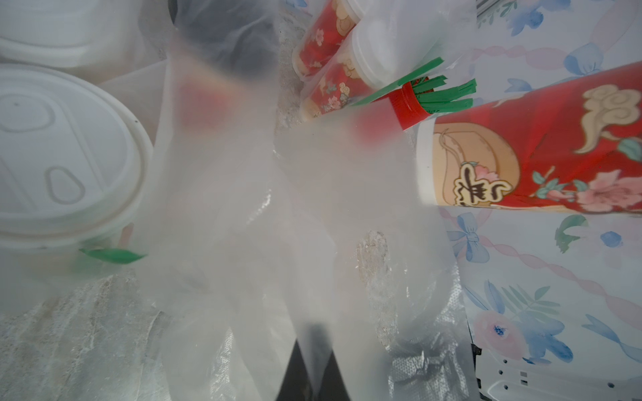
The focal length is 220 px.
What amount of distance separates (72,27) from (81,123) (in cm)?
5.5

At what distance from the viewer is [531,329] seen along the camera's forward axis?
0.585 m

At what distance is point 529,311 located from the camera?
0.585 meters

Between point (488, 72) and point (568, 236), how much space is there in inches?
17.27

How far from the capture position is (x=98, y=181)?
0.113 metres

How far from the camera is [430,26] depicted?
262 mm

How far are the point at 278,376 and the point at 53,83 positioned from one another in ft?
1.054

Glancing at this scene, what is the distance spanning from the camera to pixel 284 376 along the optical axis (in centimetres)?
6.6

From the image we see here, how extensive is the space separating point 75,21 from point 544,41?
0.831 metres

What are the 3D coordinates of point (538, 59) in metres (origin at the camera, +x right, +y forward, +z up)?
(0.537, 0.542, 0.327)

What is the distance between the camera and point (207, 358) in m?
0.272

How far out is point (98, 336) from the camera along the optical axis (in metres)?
0.228

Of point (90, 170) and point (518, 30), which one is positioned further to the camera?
point (518, 30)

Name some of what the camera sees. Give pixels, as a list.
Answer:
- clear plastic carrier bag (278,243)

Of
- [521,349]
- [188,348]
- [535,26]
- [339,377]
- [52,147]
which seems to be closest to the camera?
[339,377]

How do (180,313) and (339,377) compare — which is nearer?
(339,377)

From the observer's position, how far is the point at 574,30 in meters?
0.494

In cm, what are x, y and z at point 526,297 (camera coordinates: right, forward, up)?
(55.2, 58.7, -22.9)
